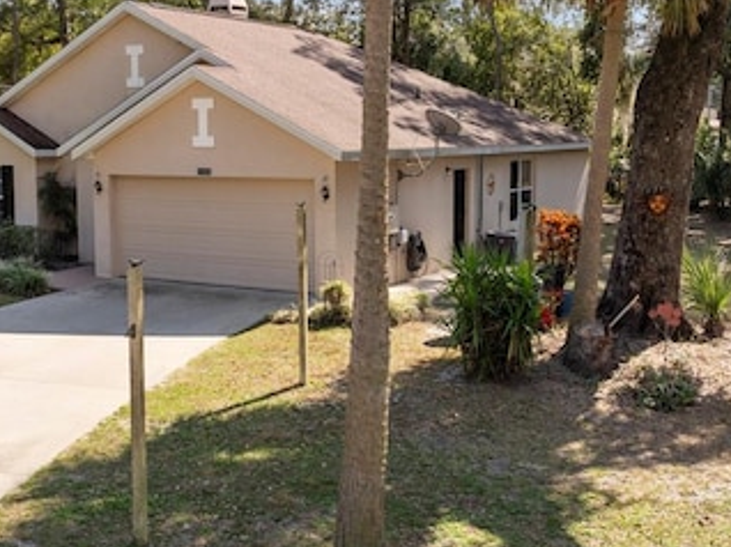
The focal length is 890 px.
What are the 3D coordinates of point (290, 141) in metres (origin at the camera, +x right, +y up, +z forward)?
(-1.25, 2.20, 14.57)

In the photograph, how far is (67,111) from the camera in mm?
18879

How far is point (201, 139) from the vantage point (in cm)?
1515

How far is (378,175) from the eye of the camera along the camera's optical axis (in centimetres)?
510

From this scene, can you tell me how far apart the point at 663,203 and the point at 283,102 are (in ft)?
22.0

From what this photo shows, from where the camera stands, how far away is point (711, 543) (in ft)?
20.8

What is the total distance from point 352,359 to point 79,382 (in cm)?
547

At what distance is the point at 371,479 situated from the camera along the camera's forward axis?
540cm

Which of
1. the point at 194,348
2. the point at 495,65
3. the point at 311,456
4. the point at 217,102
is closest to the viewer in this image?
the point at 311,456

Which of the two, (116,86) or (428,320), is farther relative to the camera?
(116,86)

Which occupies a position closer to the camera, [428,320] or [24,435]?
[24,435]

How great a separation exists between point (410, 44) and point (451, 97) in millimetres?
11077

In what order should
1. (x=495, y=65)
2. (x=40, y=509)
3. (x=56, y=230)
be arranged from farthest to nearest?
(x=495, y=65) → (x=56, y=230) → (x=40, y=509)

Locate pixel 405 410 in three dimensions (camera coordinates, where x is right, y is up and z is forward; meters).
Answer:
(0.38, -1.35, 9.04)

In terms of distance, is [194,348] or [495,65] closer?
[194,348]

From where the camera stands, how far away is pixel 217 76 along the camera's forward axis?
14.9 m

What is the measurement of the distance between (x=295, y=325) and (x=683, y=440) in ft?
19.1

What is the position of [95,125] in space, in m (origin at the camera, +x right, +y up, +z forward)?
(-5.28, 2.89, 16.83)

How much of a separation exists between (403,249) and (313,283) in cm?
203

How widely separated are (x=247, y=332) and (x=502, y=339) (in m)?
4.16

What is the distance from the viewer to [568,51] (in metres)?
33.2

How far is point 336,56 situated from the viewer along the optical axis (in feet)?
70.0

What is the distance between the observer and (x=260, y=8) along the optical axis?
112ft
